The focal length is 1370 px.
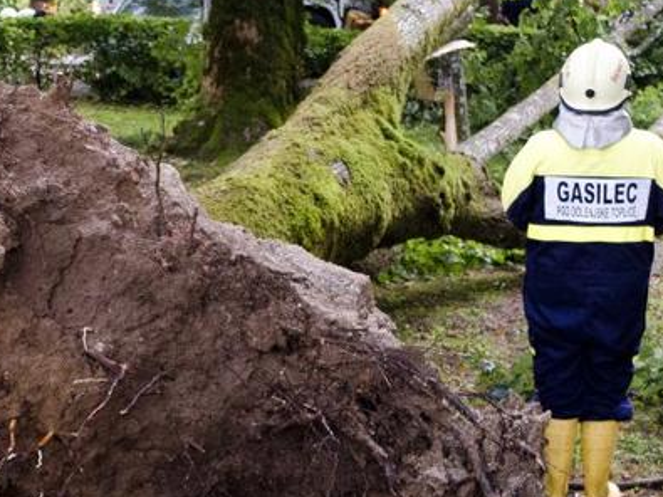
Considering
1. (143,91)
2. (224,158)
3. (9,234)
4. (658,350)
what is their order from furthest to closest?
(143,91), (224,158), (658,350), (9,234)

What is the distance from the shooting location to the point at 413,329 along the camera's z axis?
26.3 feet

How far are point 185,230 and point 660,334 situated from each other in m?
4.52

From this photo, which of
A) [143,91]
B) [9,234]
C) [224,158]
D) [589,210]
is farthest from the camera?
[143,91]

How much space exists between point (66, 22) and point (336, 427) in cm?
1754

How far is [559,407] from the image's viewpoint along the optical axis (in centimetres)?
548

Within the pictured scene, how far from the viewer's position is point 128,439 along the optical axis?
159 inches

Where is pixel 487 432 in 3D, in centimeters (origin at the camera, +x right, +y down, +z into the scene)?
(52, 61, 459)

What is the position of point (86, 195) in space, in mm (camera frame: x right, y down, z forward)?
(-769, -166, 4289)

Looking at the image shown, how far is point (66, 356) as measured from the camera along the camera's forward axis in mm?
4030

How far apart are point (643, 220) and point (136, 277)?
216cm

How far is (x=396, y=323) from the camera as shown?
814 centimetres

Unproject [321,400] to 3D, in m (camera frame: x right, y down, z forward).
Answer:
(-0.03, 0.46, 4.19)

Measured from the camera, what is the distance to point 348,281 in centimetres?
489

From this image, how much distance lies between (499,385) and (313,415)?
280 cm

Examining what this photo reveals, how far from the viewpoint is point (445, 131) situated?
899 centimetres

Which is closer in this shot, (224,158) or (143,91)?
(224,158)

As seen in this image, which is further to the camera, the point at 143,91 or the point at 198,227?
the point at 143,91

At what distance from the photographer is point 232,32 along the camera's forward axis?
1130 cm

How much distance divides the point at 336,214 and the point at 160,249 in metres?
2.60

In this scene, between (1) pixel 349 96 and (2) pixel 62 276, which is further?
(1) pixel 349 96

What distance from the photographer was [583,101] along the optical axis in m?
5.40

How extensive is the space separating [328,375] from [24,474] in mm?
974
